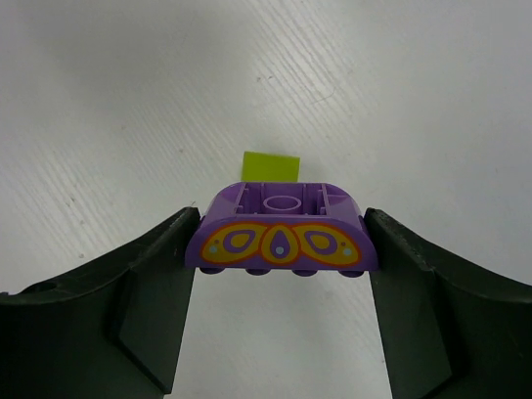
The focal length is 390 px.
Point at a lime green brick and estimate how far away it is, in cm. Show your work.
Pixel: (260, 166)
Edge pixels: (243, 165), (299, 169)
Apparent size = √((299 - 243)² + (169 - 165)²) = 56 px
True size ≈ 3.1 cm
Depth = focal length · true size / apparent size = 390 · 3.1 / 56 = 21.6 cm
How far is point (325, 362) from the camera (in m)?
0.24
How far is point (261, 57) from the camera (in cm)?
25.2
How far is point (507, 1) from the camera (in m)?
0.26
